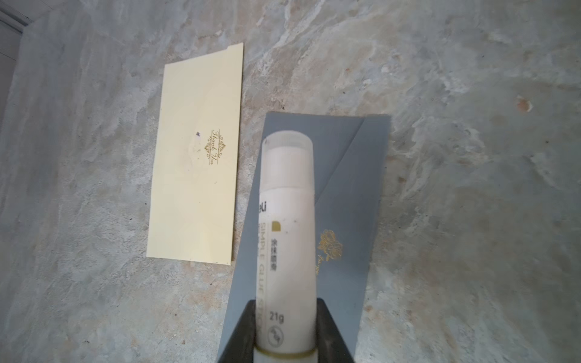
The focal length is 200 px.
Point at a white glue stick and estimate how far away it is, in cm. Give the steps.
Location: (285, 273)
Edge pixels: (258, 246), (315, 246)
Size in pixels = 315 - 258 = 57 px
True size: about 2.2 cm
Depth = focal length * true size / size in pixels = 200 * 2.2 / 57 = 7.7 cm
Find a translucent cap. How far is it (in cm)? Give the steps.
Location: (287, 169)
Edge pixels: (261, 161), (313, 161)
Size in pixels = 313 - 261 = 52 px
True size: about 2.3 cm
Depth = focal length * true size / size in pixels = 200 * 2.3 / 52 = 8.8 cm
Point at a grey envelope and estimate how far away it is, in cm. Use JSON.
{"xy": [349, 140], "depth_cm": 17.1}
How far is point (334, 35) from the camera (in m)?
0.191
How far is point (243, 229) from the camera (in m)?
0.192
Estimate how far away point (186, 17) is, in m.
0.265
